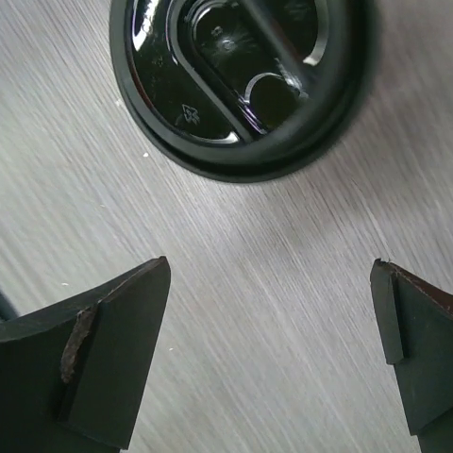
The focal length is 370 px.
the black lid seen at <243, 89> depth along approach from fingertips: 0.018 metres.
